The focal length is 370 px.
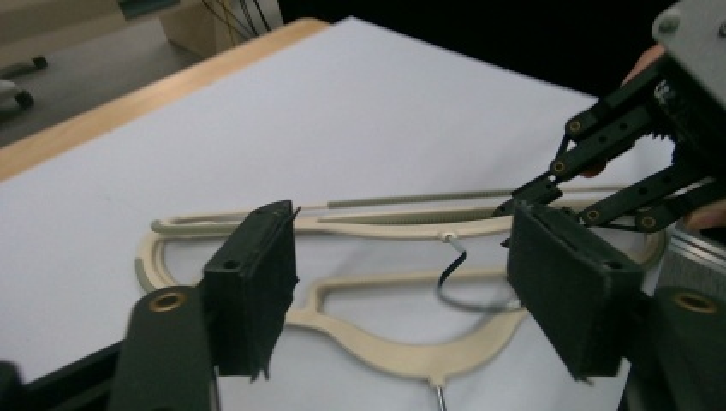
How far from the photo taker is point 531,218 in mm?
89

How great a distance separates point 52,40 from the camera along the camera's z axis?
1.139 metres

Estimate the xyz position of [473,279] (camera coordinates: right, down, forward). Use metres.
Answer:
(0.081, 0.055, 0.274)

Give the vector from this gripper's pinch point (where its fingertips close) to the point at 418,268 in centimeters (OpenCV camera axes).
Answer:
(3.2, 4.0, 16.9)

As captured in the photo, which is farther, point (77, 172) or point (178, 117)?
point (178, 117)

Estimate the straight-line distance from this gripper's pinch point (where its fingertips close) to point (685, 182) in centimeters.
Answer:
14.8

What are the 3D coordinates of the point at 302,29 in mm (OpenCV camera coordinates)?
(-100, -288, 608)

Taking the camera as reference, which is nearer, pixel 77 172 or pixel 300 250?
pixel 300 250

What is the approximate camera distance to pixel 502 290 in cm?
26.9

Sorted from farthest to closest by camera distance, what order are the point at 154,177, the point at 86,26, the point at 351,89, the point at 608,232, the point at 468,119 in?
the point at 86,26 > the point at 351,89 > the point at 468,119 > the point at 154,177 > the point at 608,232

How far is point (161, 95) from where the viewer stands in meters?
0.478

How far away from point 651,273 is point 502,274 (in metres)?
0.113

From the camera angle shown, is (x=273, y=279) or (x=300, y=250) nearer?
(x=273, y=279)

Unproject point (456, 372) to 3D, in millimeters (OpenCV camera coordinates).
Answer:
(57, 103, 228)

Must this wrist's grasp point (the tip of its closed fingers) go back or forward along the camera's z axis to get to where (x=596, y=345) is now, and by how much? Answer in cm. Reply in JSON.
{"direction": "back", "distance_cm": 4.4}

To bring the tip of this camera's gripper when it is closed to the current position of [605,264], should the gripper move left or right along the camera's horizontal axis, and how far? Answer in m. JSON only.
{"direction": "right", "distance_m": 0.035}

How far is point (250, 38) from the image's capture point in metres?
1.699

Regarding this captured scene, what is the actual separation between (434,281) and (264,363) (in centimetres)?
20.9

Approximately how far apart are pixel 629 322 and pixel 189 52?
6.850ft

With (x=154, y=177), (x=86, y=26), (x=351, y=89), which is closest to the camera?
(x=154, y=177)

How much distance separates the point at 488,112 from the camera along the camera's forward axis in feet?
1.377

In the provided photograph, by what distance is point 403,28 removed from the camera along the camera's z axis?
1.144 metres

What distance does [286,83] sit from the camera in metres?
0.462

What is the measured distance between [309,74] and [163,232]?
10.85 inches

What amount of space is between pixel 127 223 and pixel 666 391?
353 mm

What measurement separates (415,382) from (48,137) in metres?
0.472

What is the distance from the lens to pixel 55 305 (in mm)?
260
